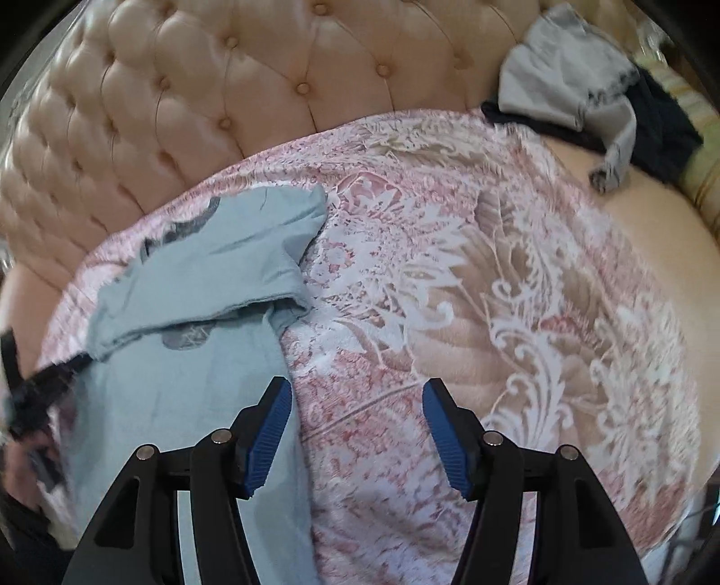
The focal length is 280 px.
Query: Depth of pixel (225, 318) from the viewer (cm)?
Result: Pixel (225, 318) sits about 19.9 centimeters away.
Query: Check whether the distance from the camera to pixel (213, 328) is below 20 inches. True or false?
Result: true
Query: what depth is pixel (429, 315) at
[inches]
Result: Looks like 6.7 inches.
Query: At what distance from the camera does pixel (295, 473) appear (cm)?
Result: About 13.1 centimeters from the camera.
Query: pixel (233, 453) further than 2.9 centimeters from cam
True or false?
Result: true
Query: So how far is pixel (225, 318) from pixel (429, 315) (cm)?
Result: Estimated: 14.9 centimeters.
